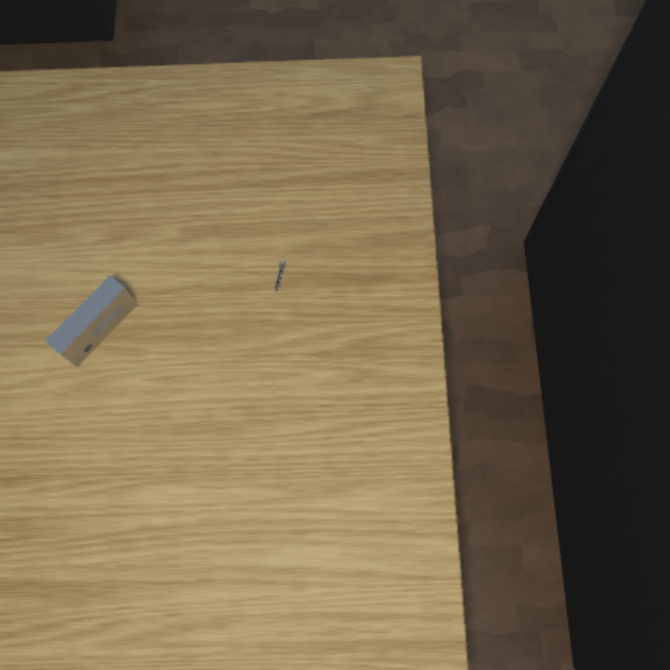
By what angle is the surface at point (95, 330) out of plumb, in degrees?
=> Approximately 0 deg.
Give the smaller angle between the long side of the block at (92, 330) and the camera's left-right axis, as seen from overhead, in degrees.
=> Approximately 50 deg.
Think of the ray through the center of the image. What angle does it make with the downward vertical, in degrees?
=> Approximately 18 deg.
